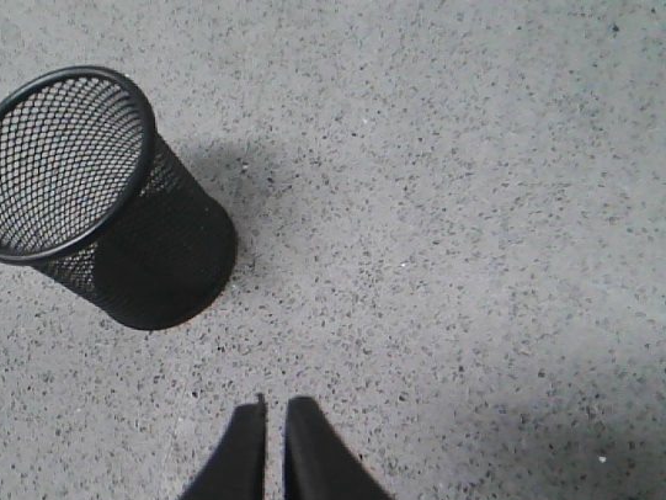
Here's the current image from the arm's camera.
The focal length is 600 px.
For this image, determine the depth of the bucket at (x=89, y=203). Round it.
31 centimeters
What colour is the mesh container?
Black
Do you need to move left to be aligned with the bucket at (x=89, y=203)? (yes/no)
Yes
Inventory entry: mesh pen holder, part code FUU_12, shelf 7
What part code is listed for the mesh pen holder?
FUU_12
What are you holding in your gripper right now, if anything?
Nothing
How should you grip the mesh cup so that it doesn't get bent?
Gently, by its rim
